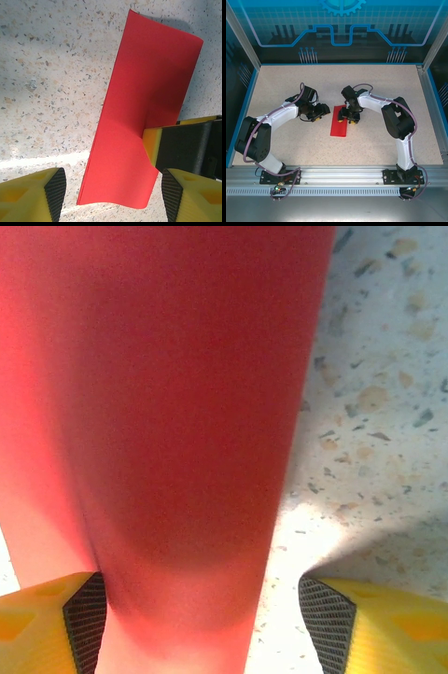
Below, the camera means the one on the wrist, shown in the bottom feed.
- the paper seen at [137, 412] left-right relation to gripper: left
